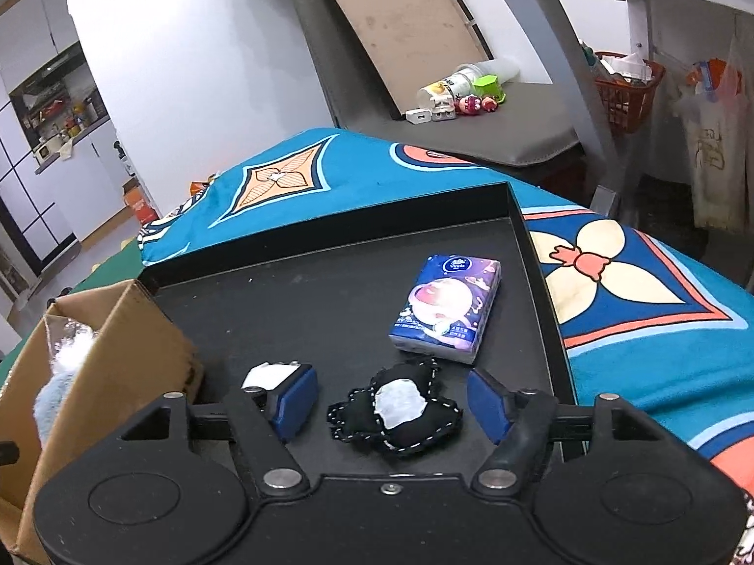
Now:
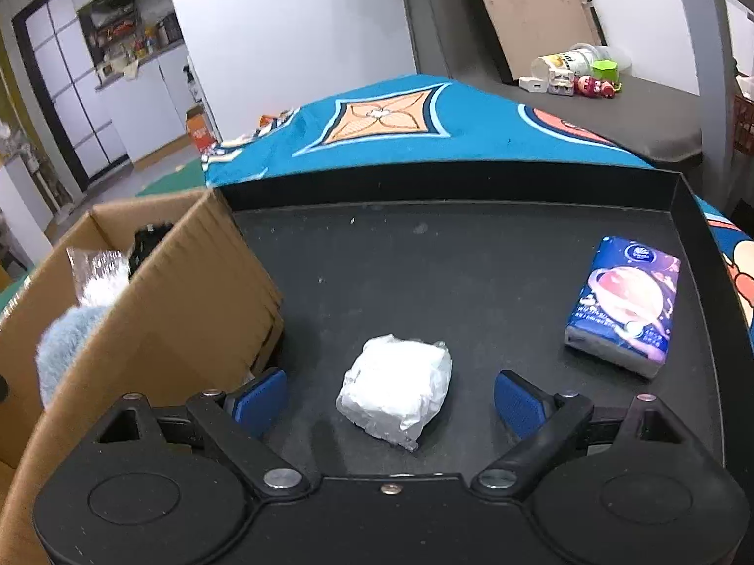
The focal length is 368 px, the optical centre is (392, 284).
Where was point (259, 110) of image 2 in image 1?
[189, 177]
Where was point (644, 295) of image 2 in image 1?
[454, 298]
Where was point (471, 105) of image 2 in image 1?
[352, 154]
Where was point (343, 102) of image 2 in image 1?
[249, 169]
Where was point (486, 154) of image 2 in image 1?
[357, 200]
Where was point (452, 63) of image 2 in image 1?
[342, 112]
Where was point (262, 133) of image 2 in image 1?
[185, 208]
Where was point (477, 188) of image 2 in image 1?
[338, 235]
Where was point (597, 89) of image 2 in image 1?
[478, 106]
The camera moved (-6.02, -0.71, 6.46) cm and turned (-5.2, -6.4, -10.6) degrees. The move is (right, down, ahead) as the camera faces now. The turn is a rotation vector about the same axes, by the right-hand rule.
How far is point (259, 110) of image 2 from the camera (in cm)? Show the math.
Match in image 1: (189, 177)
Lens distortion: too large to triangulate
Depth ≈ 127.0 cm
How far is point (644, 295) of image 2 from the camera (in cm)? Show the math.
Match in image 1: (454, 298)
Lens distortion: too large to triangulate
Depth ≈ 14.5 cm
